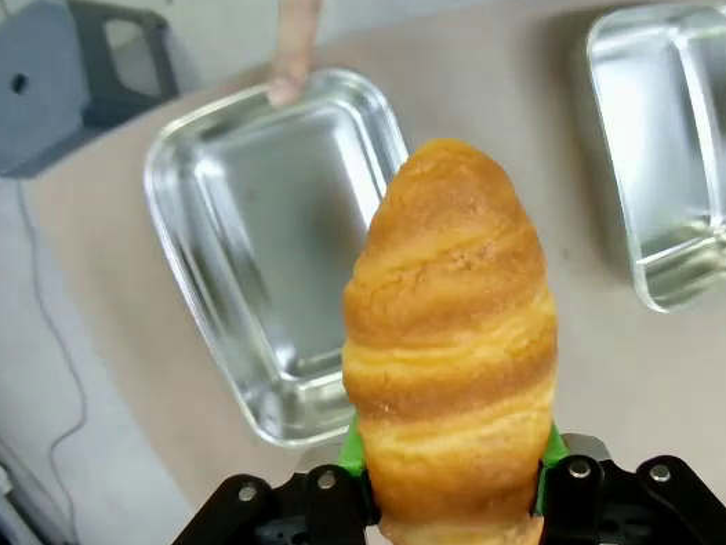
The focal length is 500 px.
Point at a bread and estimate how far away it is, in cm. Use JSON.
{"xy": [450, 341], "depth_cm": 10.4}
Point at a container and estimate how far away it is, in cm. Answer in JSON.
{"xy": [269, 244], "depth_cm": 29.1}
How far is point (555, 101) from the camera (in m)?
0.294
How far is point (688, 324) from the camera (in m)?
0.358
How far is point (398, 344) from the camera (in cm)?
10.6
